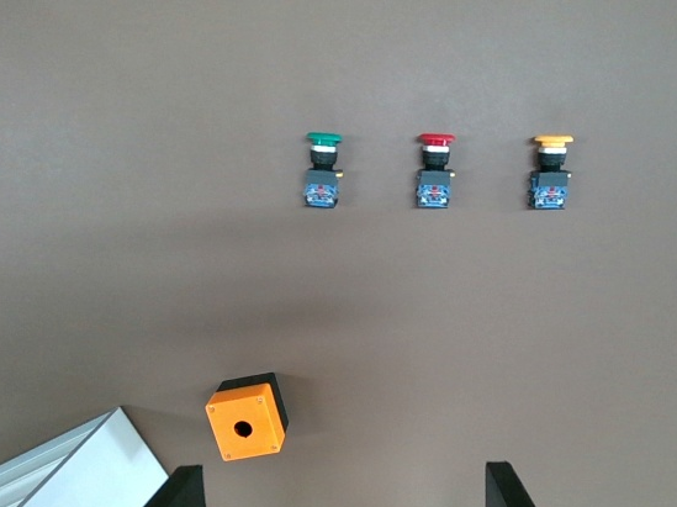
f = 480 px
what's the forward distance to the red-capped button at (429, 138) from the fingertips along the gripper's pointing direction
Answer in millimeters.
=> The remaining forward travel before the fingers are even with the red-capped button at (429, 138) is 359mm.
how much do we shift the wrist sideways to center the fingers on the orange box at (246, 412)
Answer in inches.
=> Compared with the fingertips, the orange box at (246, 412) sits off to the side by 5.4in to the left.
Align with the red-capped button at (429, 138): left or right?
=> From the hand's current position, the red-capped button at (429, 138) is to the right.
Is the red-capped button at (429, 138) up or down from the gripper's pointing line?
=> In the tool frame, the vertical direction toward the red-capped button at (429, 138) is up.
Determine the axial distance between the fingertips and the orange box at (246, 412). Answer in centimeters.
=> Looking down the gripper's axis, the fingertips are behind the orange box at (246, 412) by 38.1cm.
